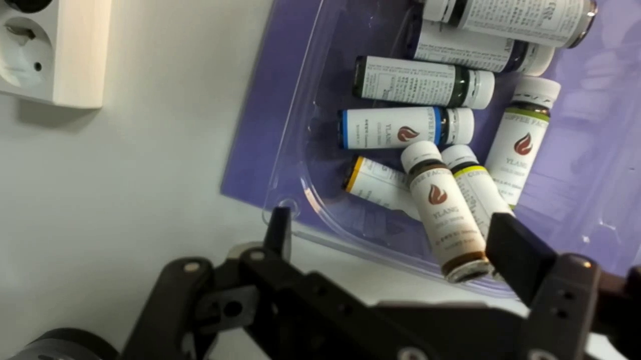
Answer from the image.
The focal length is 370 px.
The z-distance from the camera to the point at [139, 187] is 26.2 cm.
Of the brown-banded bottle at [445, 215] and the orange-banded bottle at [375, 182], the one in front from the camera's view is the brown-banded bottle.
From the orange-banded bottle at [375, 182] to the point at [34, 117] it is 24.6 cm.
